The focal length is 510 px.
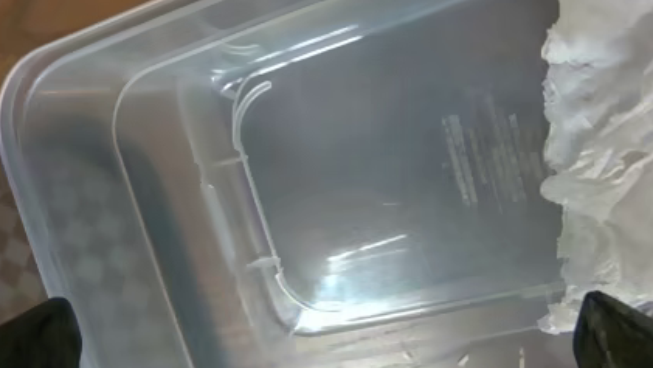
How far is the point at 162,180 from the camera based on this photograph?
22.3cm

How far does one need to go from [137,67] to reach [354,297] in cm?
13.3

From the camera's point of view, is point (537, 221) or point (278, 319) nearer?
point (537, 221)

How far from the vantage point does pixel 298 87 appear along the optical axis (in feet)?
0.670

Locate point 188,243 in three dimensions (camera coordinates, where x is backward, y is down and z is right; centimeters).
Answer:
(-22.7, 2.6, -6.2)

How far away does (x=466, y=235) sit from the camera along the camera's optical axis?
0.205 m

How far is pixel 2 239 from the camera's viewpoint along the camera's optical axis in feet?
0.795

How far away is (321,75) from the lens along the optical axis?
0.201m

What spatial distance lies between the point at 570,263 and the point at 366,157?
8.3 centimetres

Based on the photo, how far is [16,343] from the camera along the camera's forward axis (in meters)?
0.078

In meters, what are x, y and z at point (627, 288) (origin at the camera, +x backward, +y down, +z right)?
(-0.153, 0.031, 0.090)

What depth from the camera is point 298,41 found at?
198 millimetres

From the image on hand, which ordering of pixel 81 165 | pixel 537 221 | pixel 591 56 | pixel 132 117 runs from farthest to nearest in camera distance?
pixel 132 117 → pixel 537 221 → pixel 591 56 → pixel 81 165

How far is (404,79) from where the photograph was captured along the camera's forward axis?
19.6 centimetres

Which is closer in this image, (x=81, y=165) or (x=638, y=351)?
(x=638, y=351)

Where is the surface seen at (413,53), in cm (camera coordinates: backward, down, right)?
(-19.3, -5.1, 3.4)

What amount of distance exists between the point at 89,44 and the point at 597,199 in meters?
0.152

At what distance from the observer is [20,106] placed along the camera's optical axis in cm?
11.3

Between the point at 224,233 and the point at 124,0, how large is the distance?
0.110 meters

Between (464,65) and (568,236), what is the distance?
0.072 metres

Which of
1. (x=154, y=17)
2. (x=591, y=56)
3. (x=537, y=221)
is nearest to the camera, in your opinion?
(x=154, y=17)

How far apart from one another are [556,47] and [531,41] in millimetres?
21
